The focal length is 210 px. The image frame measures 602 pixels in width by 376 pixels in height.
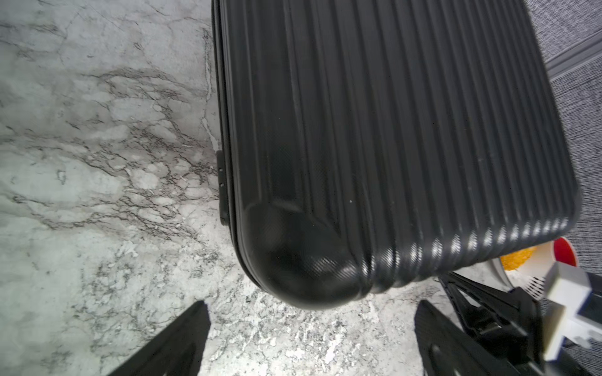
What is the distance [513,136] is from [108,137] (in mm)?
448

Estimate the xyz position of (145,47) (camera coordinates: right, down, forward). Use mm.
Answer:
(-236, -198, 306)

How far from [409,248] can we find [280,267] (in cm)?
8.0

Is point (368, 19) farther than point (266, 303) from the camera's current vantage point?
No

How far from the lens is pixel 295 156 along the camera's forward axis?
11.7 centimetres

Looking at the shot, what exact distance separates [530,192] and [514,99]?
0.281 feet

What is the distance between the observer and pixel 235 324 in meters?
0.279

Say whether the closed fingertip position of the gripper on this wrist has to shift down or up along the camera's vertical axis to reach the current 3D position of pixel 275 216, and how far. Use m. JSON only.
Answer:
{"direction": "up", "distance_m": 0.038}

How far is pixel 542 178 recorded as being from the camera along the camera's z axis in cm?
19.4

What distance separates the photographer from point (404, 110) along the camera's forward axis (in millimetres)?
148

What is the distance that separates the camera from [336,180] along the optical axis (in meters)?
0.121

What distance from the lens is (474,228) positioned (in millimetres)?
151

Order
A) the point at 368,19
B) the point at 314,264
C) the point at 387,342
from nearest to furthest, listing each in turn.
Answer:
the point at 314,264, the point at 368,19, the point at 387,342

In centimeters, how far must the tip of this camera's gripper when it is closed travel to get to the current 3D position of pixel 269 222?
4.5

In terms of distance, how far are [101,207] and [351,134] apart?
304 mm

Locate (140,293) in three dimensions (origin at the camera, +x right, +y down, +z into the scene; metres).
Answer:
(-0.198, 0.113, 0.249)

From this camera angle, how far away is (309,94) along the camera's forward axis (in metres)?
0.124

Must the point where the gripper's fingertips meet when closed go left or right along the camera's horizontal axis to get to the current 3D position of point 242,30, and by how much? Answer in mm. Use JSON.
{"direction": "left", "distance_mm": 38}

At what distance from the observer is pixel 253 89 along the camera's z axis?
119mm

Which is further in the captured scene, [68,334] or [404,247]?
[68,334]

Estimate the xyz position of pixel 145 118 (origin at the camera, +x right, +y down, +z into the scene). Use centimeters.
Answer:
(-22.2, -9.5, 28.8)

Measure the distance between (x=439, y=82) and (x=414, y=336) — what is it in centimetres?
17.3

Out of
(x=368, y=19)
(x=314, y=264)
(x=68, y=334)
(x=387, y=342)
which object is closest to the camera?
(x=314, y=264)

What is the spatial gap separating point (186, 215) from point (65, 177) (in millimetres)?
133

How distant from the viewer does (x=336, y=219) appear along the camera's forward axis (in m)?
0.119

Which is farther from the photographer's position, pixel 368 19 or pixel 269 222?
pixel 368 19

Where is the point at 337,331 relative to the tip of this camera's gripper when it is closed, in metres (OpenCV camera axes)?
(0.047, 0.153, 0.233)
